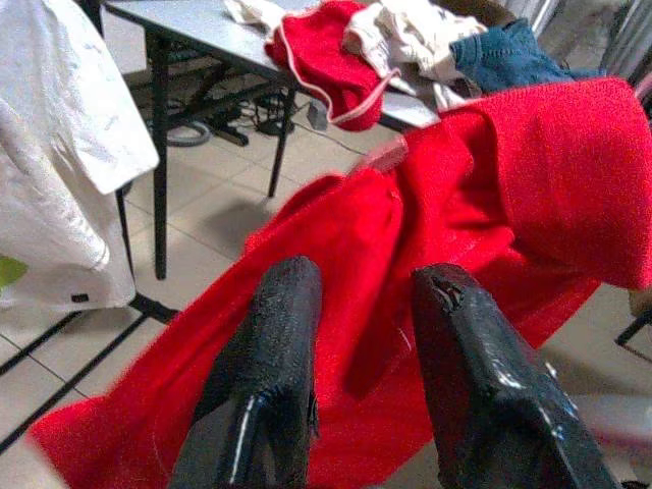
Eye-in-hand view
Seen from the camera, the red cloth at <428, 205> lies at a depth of 11cm.
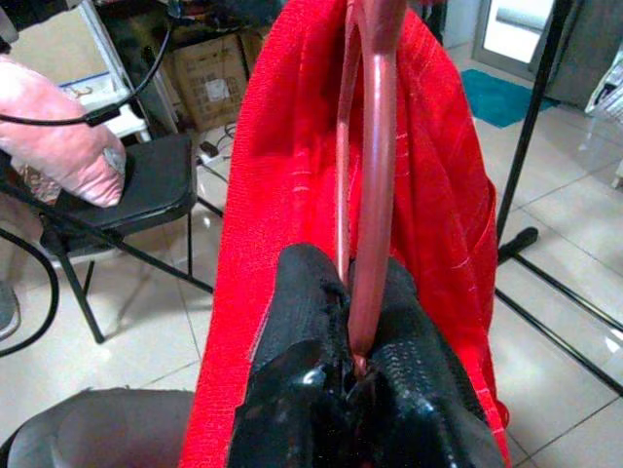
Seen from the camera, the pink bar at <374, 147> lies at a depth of 6cm.
